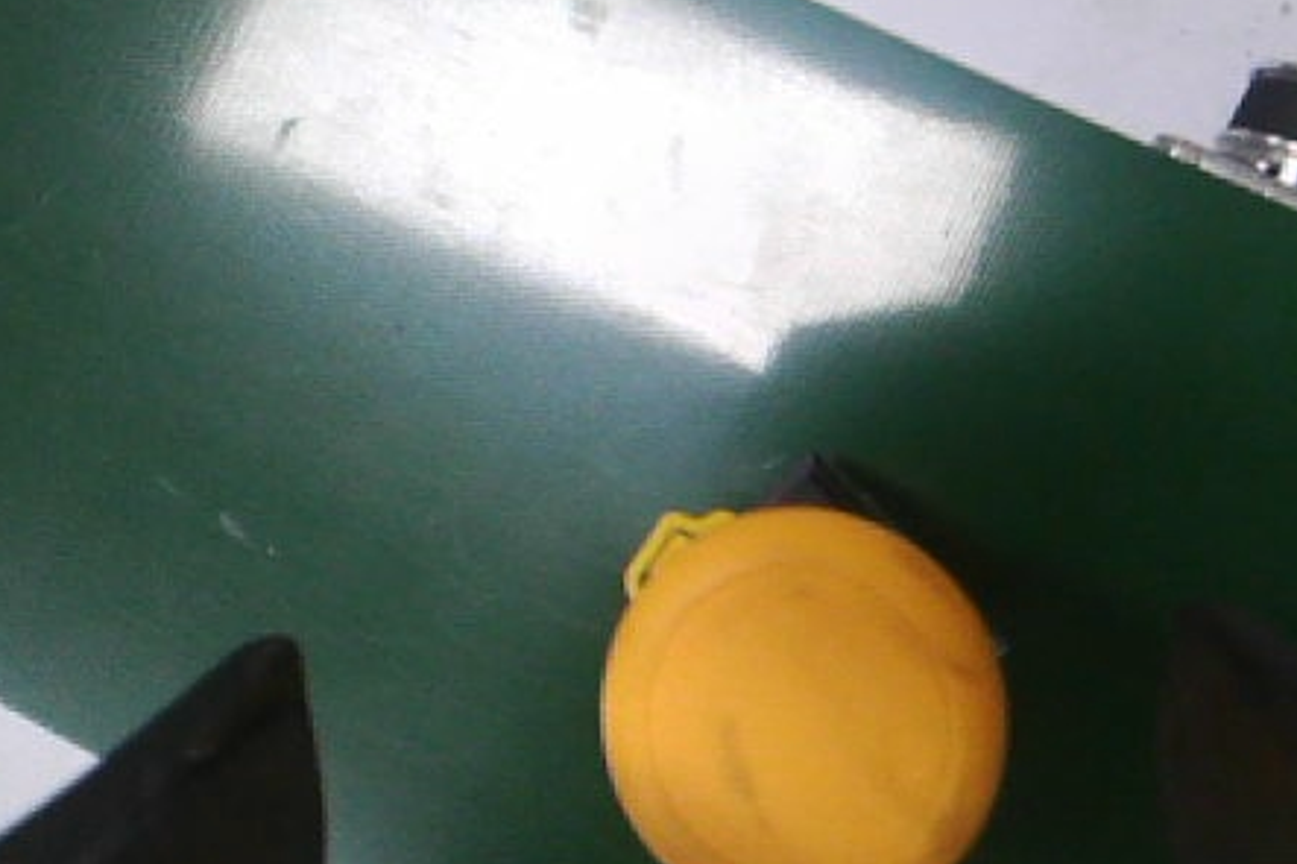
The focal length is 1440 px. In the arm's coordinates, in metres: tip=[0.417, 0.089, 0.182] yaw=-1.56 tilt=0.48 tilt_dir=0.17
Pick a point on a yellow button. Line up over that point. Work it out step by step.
Yellow button: pixel (803, 675)
Going straight down, the gripper lands at: (774, 712)
Gap right in the picture ≈ 0.003 m
Gap up in the picture ≈ 0.003 m
Picture right, in the arm's axes = (cos(yaw), sin(yaw)) = (cos(-1.56), sin(-1.56)) = (0.011, -1.000)
Picture up, in the arm's axes = (-sin(yaw), cos(yaw)) = (1.000, 0.011)
Move = gap right × picture right + gap up × picture up = 0.003 × (0.011, -1.000) + 0.003 × (1.000, 0.011) = (0.003, -0.003) m
Goal = tip + move = (0.417, 0.089) + (0.003, -0.003) = (0.420, 0.086) m
Distance to move = √(0.003² + (-0.003)²) = 0.004 m
Lined up before moving (within 0.02 m)? 0.004 < 0.02, so yes
